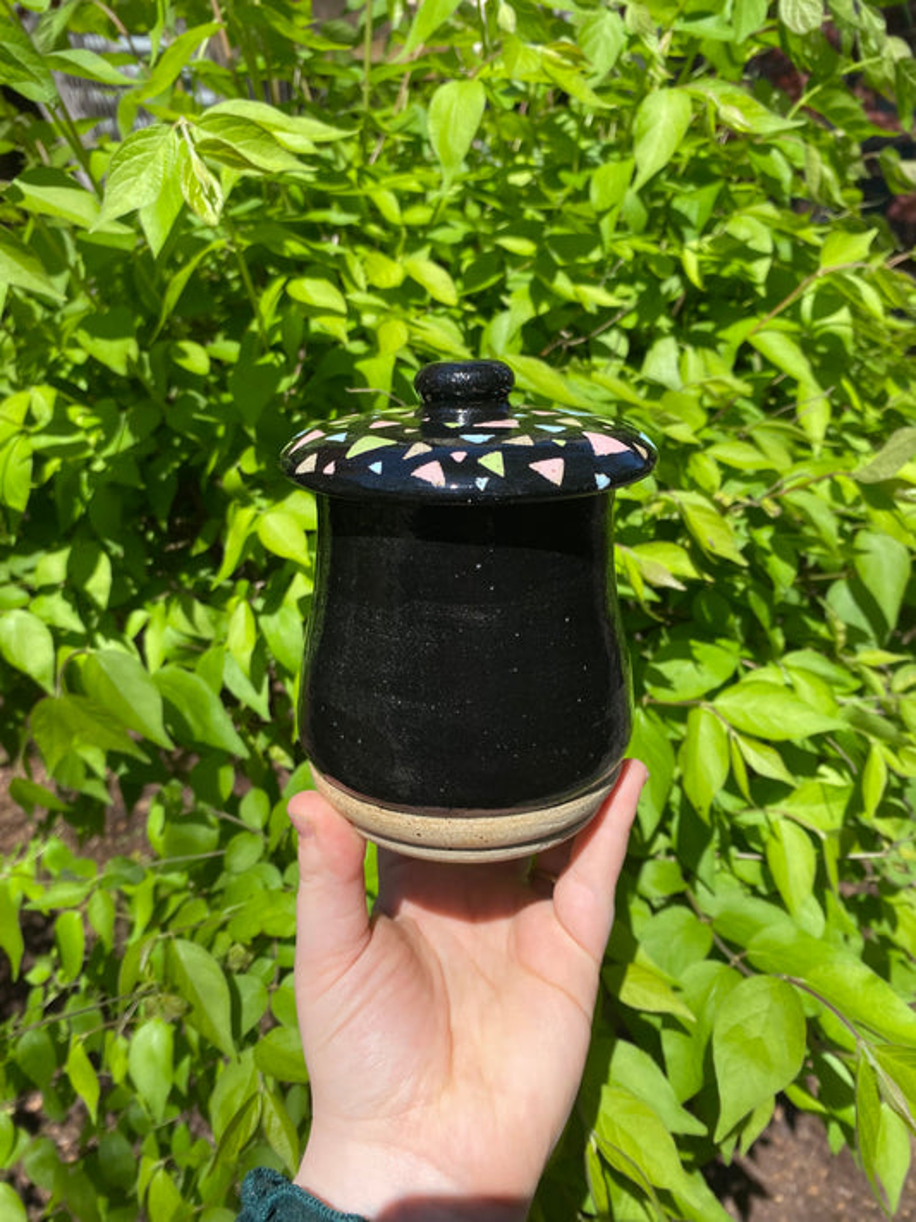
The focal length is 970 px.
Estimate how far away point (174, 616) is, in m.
0.425
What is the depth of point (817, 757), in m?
0.453
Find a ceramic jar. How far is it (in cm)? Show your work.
Position in the image: (464, 616)
Endpoints: (464, 860), (468, 361)
Apparent size = √((468 − 464)² + (860 − 361)²) = 499 px
Actual size ≈ 14.8 cm
Depth = focal length × actual size ÷ apparent size = 970 × 14.8 ÷ 499 = 28.8 cm
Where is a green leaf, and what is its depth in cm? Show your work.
Position in the image: (755, 1047)
Endpoints: (720, 1140), (774, 978)
Apparent size = √((774 − 720)² + (1140 − 978)²) = 171 px
Actual size ≈ 5.6 cm
Depth = focal length × actual size ÷ apparent size = 970 × 5.6 ÷ 171 = 31.8 cm
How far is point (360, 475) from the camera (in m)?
0.259
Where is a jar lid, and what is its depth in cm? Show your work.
Position in the image: (470, 447)
Endpoints: (284, 451), (652, 447)
Apparent size = √((652 − 284)² + (451 − 447)²) = 368 px
Actual size ≈ 10.1 cm
Depth = focal length × actual size ÷ apparent size = 970 × 10.1 ÷ 368 = 26.6 cm
